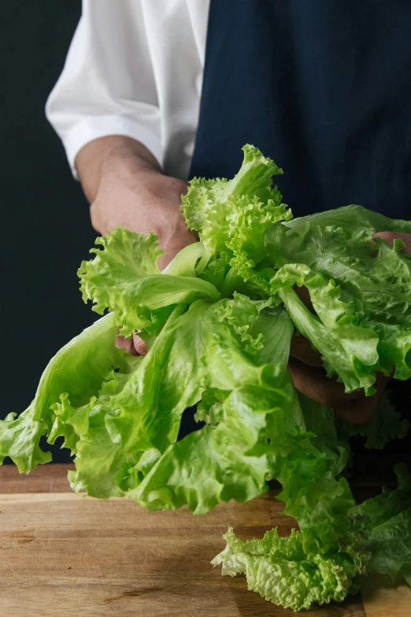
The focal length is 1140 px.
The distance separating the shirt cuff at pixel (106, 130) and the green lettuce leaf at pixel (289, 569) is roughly 0.566 metres.
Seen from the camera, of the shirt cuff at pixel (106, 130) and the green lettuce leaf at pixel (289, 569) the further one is the shirt cuff.
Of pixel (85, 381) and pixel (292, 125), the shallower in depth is pixel (85, 381).
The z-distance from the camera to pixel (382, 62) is 1.114 metres.
